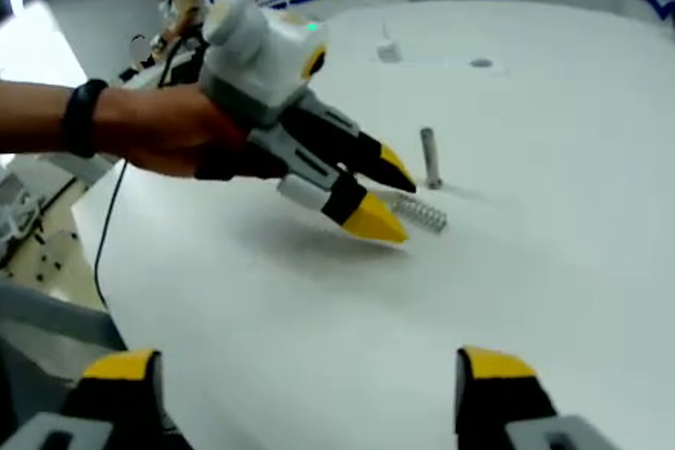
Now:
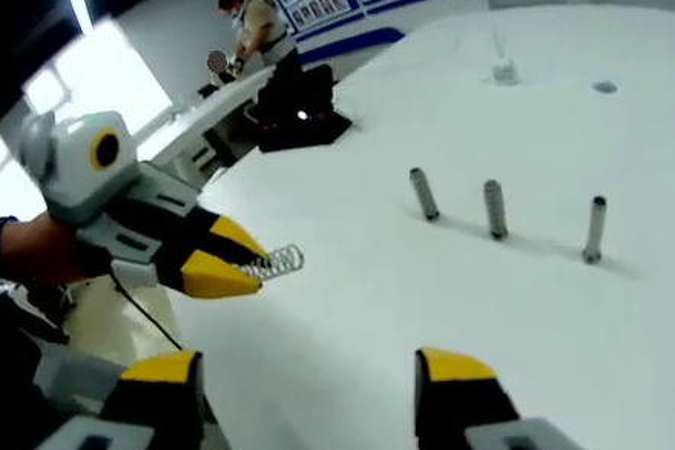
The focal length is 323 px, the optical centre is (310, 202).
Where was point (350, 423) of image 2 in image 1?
[226, 319]
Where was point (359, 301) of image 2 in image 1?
[237, 228]
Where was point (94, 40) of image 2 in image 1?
[23, 21]
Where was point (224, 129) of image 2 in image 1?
hidden
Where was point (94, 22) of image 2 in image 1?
[25, 2]
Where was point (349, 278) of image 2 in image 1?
[231, 212]
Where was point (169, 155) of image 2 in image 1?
hidden
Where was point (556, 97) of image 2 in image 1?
[432, 71]
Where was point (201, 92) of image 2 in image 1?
[122, 77]
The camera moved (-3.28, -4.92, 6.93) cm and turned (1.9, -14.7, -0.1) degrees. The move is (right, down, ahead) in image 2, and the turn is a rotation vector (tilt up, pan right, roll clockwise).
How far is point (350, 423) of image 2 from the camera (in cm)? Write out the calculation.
Same point in image 1: (226, 319)
Lens distortion: too large to triangulate
Depth ~ 18.8 cm
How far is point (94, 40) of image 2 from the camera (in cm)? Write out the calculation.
Same point in image 1: (23, 21)
Lens distortion: too large to triangulate
Depth ~ 316.2 cm
